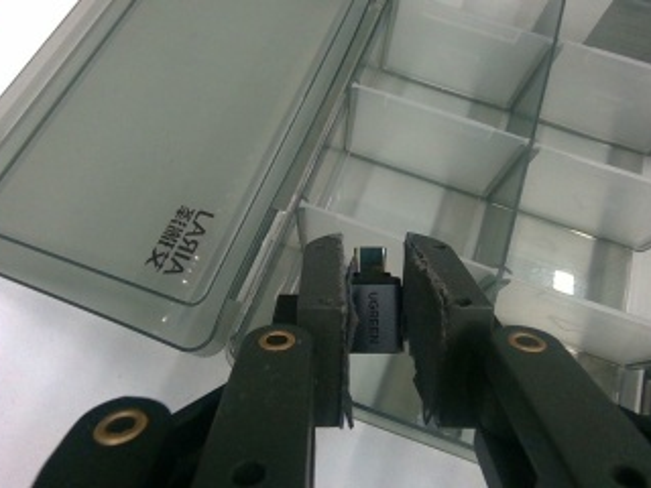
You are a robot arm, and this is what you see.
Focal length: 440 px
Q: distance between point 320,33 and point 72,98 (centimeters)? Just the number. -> 11.6
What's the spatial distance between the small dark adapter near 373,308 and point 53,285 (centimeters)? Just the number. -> 12.5
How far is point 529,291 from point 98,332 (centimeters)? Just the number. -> 14.9
